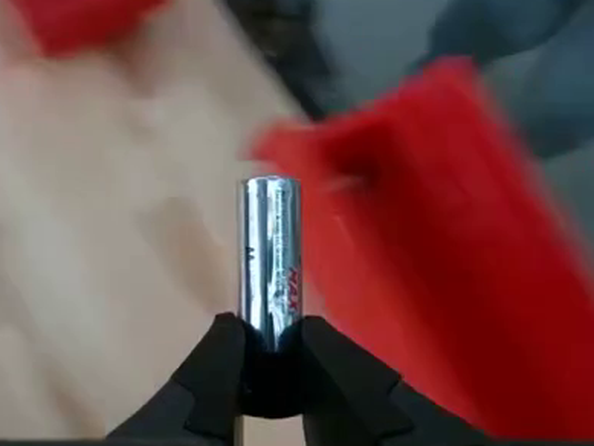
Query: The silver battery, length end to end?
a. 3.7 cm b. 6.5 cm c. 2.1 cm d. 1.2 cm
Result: a
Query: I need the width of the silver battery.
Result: 1.3 cm
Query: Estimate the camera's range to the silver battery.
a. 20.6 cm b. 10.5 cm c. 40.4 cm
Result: b
